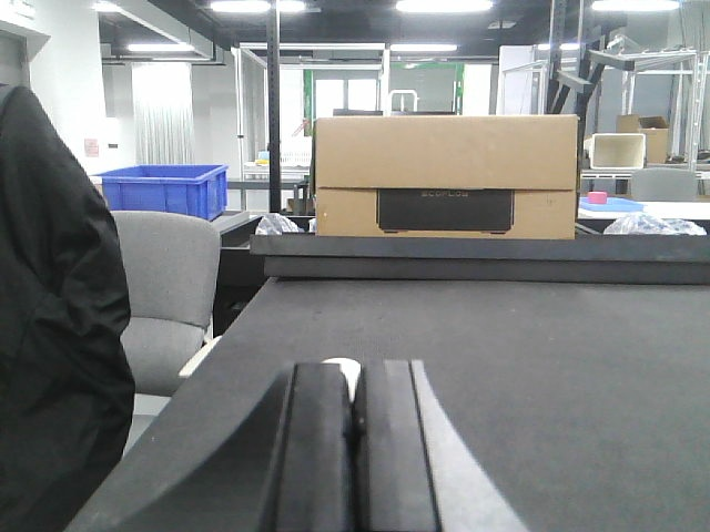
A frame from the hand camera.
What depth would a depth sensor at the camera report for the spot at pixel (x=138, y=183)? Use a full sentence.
The distance from the camera to the spot at pixel (x=138, y=183) is 1539 mm.

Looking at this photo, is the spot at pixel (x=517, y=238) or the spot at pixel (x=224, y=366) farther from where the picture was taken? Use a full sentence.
Between the spot at pixel (x=517, y=238) and the spot at pixel (x=224, y=366), the object deeper in the scene is the spot at pixel (x=517, y=238).

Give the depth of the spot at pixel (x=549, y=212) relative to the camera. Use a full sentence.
Measured from the camera, the spot at pixel (x=549, y=212) is 953 mm away.

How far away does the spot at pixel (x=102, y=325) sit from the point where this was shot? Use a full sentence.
The spot at pixel (x=102, y=325) appears at a camera distance of 701 mm.

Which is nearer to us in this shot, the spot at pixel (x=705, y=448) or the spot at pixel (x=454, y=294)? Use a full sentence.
In the depth comparison of the spot at pixel (x=705, y=448) and the spot at pixel (x=454, y=294), the closer one is the spot at pixel (x=705, y=448).

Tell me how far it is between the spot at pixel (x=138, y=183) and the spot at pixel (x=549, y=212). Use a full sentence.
A straight line from the spot at pixel (x=138, y=183) to the spot at pixel (x=549, y=212) would be 1108 mm long.

